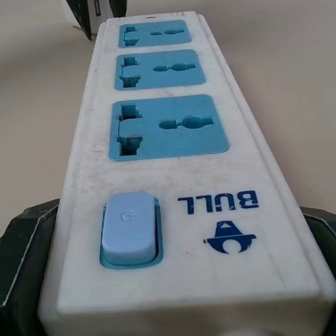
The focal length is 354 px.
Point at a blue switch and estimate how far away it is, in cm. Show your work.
Position in the image: (127, 226)
Opposite edges: (102, 230), (155, 227)
Size in the image = sqrt((155 - 102)**2 + (230 - 227)**2) = 53 px
Physical size ~ 1.0 cm
Depth = focal length * physical size / size in the image = 354 * 1.0 / 53 = 6.7 cm
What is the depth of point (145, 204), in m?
0.073
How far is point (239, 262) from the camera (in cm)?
6.5
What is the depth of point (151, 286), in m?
0.063
